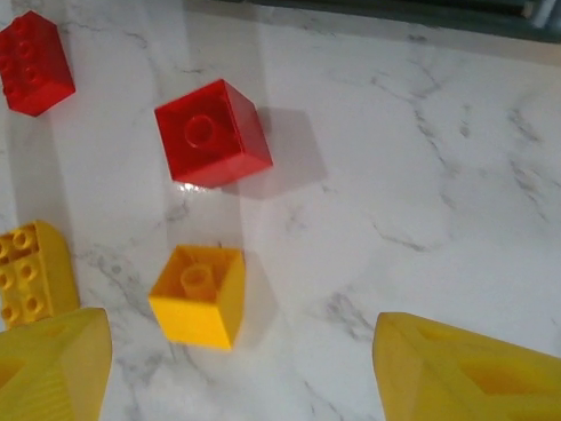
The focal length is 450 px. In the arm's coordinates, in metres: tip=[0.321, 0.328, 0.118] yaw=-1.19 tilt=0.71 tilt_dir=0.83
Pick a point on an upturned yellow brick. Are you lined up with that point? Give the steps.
Upturned yellow brick: pixel (198, 294)
Going straight down, the gripper lands at: (332, 292)
Error right in the picture ≈ -0.048 m
Error up in the picture ≈ 0.000 m
Picture right, in the arm's axes = (cos(yaw), sin(yaw)) = (cos(-1.19), sin(-1.19)) = (0.372, -0.928)
Picture up, in the arm's axes = (-sin(yaw), cos(yaw)) = (0.928, 0.372)
Move = error right × picture right + error up × picture up = -0.048 × (0.372, -0.928) + 0.000 × (0.928, 0.372) = (-0.018, 0.045) m
New position = tip + move = (0.321, 0.328) + (-0.018, 0.045) = (0.303, 0.373) m
Distance to move = √((-0.018)² + 0.045²) = 0.048 m
Lined up (within 0.02 m)? 0.048 ≥ 0.02, so no
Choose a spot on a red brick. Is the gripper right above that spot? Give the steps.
Red brick: pixel (214, 132)
Going straight down, the gripper lands at: (332, 292)
Error right in the picture ≈ -0.036 m
Error up in the picture ≈ 0.062 m
Picture right, in the arm's axes = (cos(yaw), sin(yaw)) = (cos(-1.19), sin(-1.19)) = (0.372, -0.928)
Picture up, in the arm's axes = (-sin(yaw), cos(yaw)) = (0.928, 0.372)
Move = error right × picture right + error up × picture up = -0.036 × (0.372, -0.928) + 0.062 × (0.928, 0.372) = (0.044, 0.056) m
New position = tip + move = (0.321, 0.328) + (0.044, 0.056) = (0.365, 0.384) m
Distance to move = √(0.044² + 0.056²) = 0.071 m
Lined up (within 0.02 m)? 0.071 ≥ 0.02, so no
